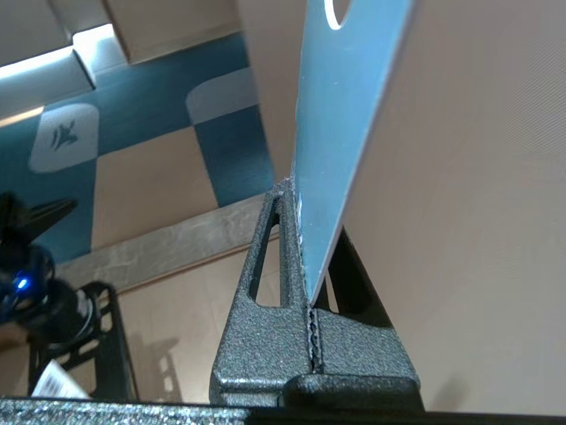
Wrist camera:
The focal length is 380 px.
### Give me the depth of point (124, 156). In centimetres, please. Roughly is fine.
That's 175 cm.

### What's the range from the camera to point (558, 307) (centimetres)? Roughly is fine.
Point (558, 307) sits about 24 cm away.

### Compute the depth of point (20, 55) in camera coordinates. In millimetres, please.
The camera is 2083 mm from point (20, 55).

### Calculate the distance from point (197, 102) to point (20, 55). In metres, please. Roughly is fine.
Around 1.09 m, point to point.

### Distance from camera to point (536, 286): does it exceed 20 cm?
Yes.

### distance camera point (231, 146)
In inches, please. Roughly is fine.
I'd say 66 in.

